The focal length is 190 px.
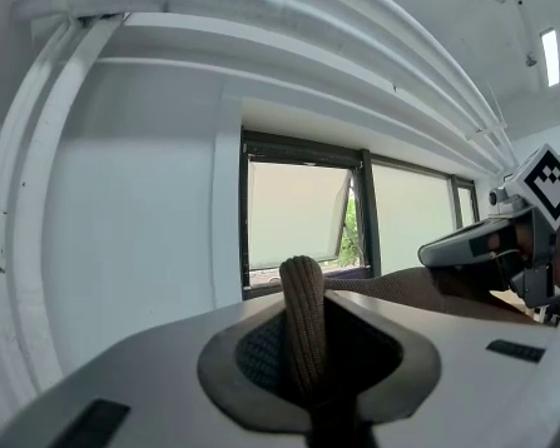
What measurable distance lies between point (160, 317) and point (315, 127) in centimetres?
112.5

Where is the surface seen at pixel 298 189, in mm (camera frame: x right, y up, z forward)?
(128, 241, 1301)

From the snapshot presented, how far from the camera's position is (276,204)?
4.151 feet

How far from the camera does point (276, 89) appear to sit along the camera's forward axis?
0.776m

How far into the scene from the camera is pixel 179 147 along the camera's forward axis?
0.647m

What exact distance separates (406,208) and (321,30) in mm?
1533

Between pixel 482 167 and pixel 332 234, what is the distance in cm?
275.8

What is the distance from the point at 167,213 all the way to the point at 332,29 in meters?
0.951

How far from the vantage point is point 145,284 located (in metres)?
0.594

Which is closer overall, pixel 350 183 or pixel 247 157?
pixel 247 157

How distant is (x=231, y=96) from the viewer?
70.5 centimetres

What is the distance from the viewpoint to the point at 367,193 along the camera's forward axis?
123.2 cm

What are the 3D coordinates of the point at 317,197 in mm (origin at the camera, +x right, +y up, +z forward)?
(274, 197, 1356)

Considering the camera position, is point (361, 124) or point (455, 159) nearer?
point (361, 124)

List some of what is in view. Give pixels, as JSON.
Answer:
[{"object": "garment", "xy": [302, 317]}]

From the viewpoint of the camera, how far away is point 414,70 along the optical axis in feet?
2.154

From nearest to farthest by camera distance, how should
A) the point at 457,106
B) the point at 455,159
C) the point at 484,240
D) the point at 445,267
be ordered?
the point at 484,240, the point at 445,267, the point at 457,106, the point at 455,159

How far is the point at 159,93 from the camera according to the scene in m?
0.620
